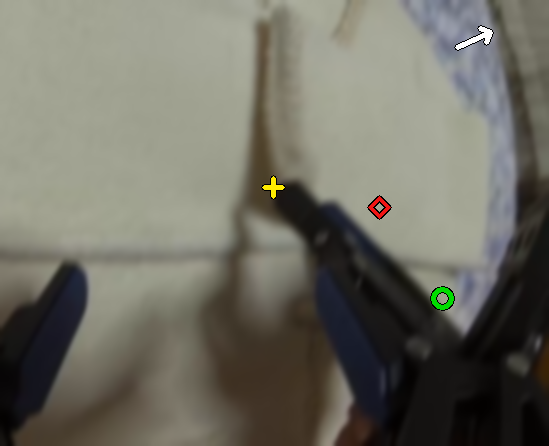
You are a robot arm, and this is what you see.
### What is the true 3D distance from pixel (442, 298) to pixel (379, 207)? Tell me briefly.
The distance from pixel (442, 298) to pixel (379, 207) is 19.1cm.

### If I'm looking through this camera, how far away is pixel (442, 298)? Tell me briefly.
Seen from the camera, pixel (442, 298) lies at a depth of 42.2cm.

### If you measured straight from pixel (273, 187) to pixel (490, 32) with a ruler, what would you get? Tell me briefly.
A string stretched from pixel (273, 187) to pixel (490, 32) would measure 74.0cm.

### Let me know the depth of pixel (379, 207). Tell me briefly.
The z-distance from the camera to pixel (379, 207) is 31.5cm.

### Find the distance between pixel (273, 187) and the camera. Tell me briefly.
Looking through the camera, pixel (273, 187) is about 24.6cm away.

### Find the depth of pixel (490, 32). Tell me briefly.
Pixel (490, 32) lies at roughly 65.4cm from the camera.

